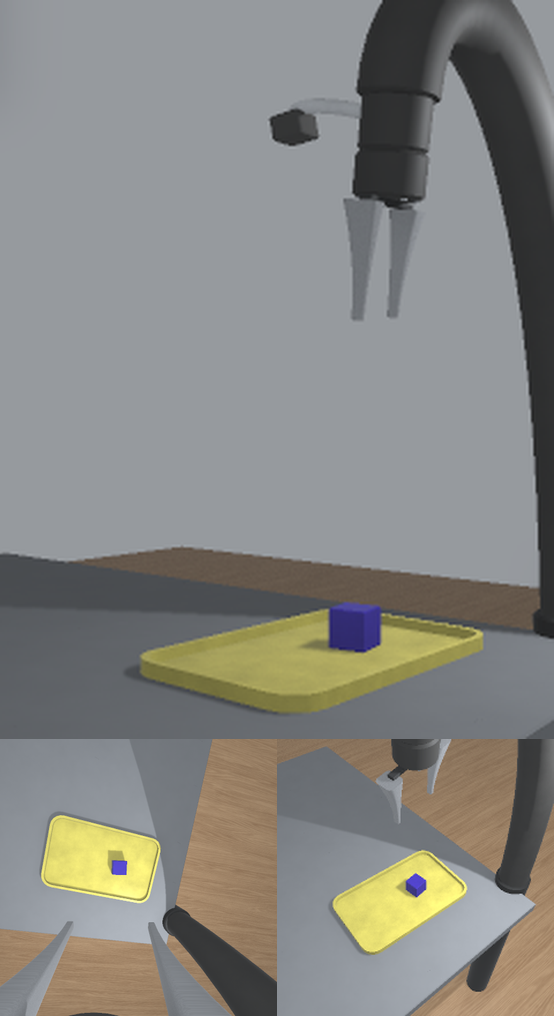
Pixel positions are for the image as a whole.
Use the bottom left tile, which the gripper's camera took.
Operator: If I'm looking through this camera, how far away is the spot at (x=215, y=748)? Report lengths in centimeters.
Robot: Close to 123.5cm.
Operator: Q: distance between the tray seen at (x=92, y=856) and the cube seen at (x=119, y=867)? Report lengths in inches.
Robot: About 3.3in.
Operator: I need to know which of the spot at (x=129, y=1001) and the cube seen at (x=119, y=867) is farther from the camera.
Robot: the spot at (x=129, y=1001)
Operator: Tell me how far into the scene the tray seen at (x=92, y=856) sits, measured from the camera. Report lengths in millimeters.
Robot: 463mm.
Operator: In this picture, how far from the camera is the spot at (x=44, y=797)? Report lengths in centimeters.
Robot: It's about 41.6cm away.
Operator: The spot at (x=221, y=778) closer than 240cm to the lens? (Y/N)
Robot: Y
